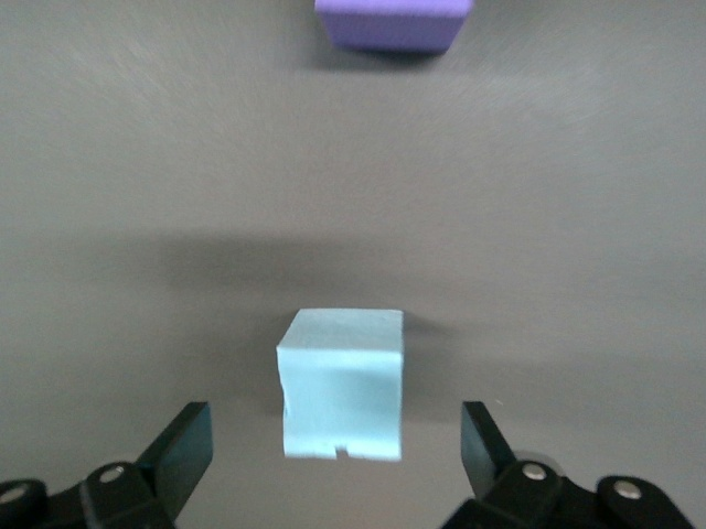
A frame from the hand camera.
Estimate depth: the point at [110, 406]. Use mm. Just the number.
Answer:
284
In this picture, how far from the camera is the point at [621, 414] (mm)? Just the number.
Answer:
264
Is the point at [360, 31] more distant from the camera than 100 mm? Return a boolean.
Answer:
true
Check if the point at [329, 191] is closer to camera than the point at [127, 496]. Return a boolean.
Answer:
false
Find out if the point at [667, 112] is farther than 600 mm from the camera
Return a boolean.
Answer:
false
